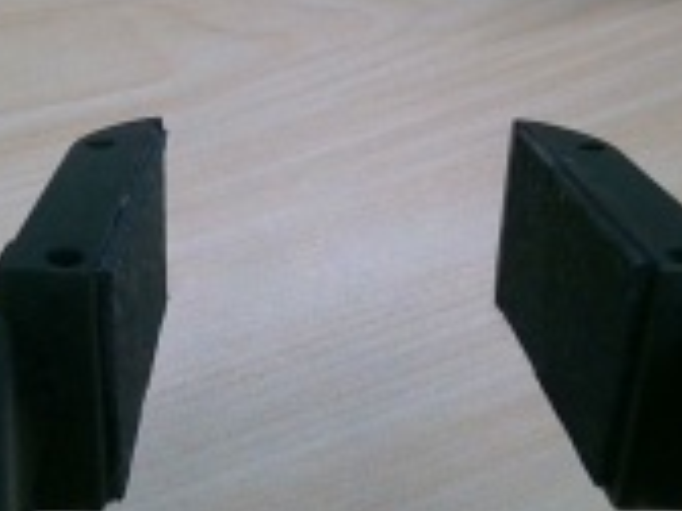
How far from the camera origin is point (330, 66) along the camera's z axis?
0.694 ft

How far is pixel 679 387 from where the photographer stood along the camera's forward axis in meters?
0.084

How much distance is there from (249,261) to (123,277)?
0.310 ft

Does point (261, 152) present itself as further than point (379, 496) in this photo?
Yes

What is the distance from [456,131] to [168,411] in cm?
9.4

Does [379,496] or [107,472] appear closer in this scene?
[107,472]

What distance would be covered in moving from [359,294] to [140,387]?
8.9 centimetres

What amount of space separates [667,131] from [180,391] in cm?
13.4

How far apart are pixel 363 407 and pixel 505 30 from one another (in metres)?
0.114

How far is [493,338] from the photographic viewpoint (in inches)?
7.01

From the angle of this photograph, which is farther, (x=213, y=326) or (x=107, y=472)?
(x=213, y=326)

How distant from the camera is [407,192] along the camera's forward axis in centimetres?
19.4

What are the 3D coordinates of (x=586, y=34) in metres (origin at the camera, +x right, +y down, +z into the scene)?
(0.064, -0.059, 0.233)

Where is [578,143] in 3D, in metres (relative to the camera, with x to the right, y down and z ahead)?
(0.027, -0.013, 0.104)

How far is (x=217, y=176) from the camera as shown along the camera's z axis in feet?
0.618

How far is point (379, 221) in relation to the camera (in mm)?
189

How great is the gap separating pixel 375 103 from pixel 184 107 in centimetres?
4.5

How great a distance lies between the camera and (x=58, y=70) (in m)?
0.197

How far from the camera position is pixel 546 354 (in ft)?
0.340

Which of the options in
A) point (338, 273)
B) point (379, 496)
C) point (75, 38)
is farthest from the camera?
point (75, 38)

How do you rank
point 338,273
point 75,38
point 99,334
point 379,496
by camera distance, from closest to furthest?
point 99,334
point 379,496
point 338,273
point 75,38

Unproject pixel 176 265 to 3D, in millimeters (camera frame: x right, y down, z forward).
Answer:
(-33, 2, 175)

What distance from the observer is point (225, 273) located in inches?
6.91
